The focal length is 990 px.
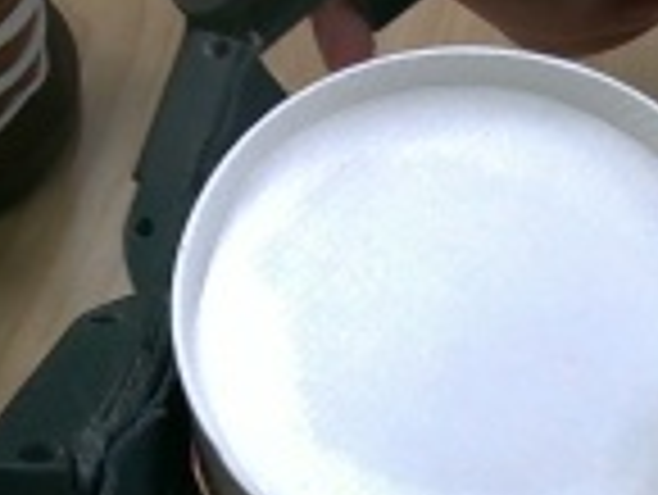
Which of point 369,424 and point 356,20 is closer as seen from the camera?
point 369,424

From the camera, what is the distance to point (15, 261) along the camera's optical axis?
9.97 inches

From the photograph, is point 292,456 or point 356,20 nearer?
point 292,456

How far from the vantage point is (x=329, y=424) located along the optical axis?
80 millimetres

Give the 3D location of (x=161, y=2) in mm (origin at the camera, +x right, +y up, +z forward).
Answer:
(-53, 77, 323)

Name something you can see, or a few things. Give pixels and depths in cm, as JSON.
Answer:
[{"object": "cup", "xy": [478, 488], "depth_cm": 7.6}]

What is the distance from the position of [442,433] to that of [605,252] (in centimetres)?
2.4

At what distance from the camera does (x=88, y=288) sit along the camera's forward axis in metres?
0.251

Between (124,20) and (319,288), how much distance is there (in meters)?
0.247

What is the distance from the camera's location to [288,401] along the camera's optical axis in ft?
0.266

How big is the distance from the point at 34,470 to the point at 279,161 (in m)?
0.038

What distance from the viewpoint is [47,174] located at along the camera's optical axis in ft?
0.893

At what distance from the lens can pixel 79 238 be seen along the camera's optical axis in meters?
0.261

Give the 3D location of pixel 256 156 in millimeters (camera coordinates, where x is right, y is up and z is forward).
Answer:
(-7, 8, 94)

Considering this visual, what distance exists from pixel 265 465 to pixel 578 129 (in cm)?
4.5

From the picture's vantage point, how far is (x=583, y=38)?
0.625 feet

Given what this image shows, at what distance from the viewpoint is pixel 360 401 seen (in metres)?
0.081
